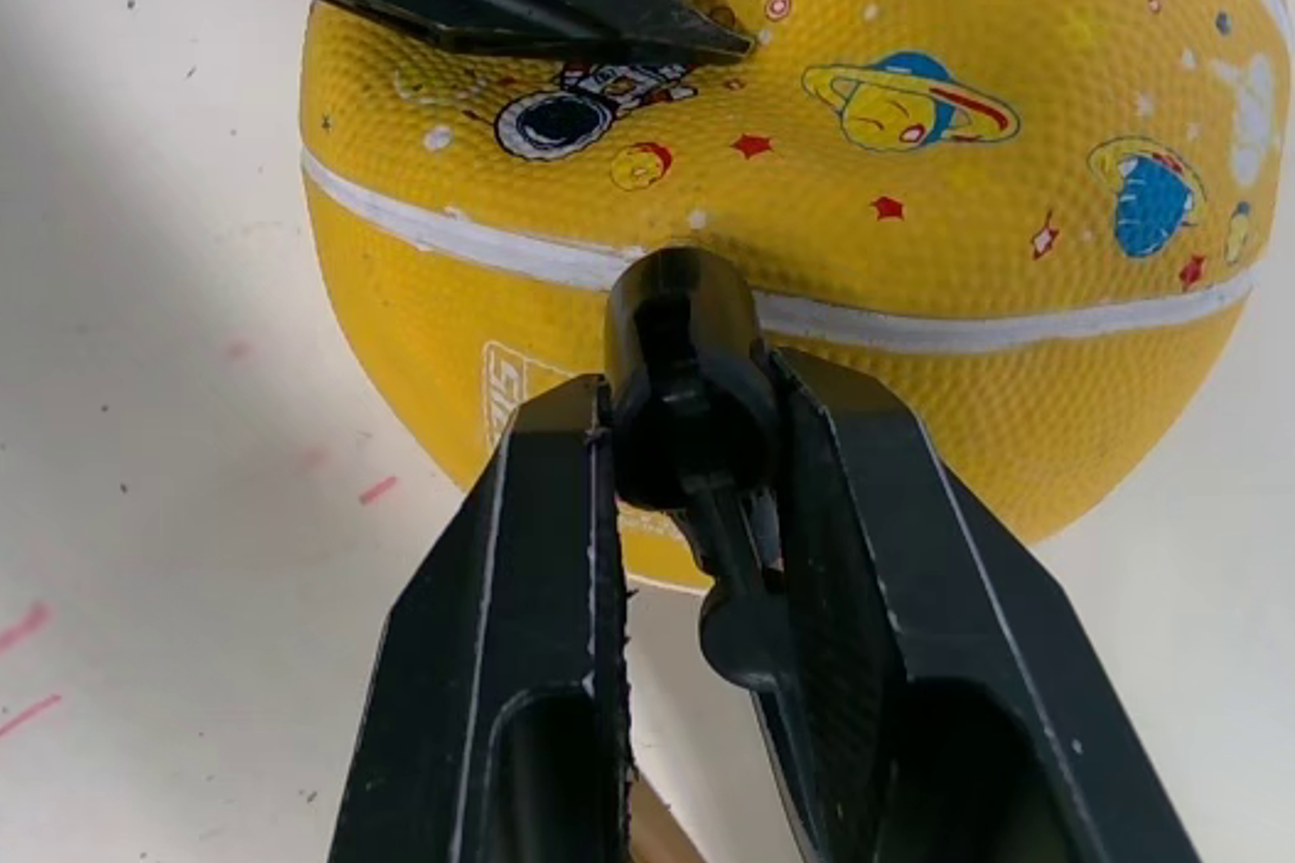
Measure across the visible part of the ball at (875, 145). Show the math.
Real size ≈ 14.6 cm
Edge pixels: (308, 145), (1281, 145)
Size in the image = 1281 − 308 = 973 px
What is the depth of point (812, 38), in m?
0.136
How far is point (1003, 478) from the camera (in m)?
0.127
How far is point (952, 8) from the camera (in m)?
0.126
